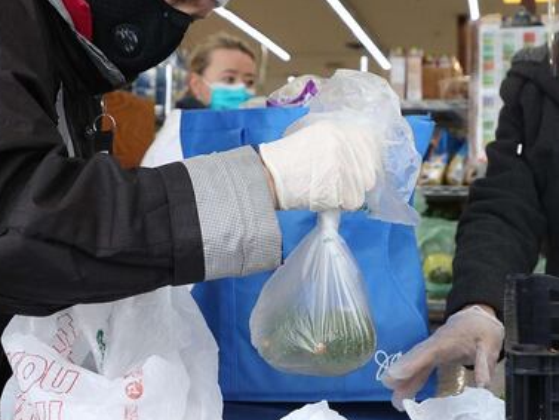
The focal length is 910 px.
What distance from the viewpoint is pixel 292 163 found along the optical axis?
1.03 meters

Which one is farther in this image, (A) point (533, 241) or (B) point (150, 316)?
(A) point (533, 241)

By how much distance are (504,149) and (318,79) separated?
0.59 metres

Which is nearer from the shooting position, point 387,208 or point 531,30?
point 387,208

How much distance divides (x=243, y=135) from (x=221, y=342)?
347 millimetres

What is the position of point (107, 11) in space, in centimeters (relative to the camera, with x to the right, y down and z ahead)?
(-24, -28, 127)

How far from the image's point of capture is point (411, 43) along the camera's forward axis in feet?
53.6

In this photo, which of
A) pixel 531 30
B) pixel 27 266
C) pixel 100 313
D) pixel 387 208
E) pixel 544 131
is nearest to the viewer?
pixel 27 266

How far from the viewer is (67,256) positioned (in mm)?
885

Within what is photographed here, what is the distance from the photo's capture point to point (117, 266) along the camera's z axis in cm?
91

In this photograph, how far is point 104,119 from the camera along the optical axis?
4.98 feet

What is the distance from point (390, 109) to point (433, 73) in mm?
3666

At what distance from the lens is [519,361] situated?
696 millimetres

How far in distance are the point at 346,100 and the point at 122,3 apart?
0.35 metres

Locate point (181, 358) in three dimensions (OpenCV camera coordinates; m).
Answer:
(-0.12, 0.18, 1.13)

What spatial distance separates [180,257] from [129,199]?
0.25ft

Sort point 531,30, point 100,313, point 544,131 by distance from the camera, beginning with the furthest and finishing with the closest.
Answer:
1. point 531,30
2. point 544,131
3. point 100,313

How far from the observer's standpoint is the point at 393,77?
4774 millimetres

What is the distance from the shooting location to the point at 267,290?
129cm

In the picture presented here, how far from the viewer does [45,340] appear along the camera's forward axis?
1.00m

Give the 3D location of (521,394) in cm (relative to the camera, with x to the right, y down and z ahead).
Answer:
(19, 14, 71)

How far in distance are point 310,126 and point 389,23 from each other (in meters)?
13.8
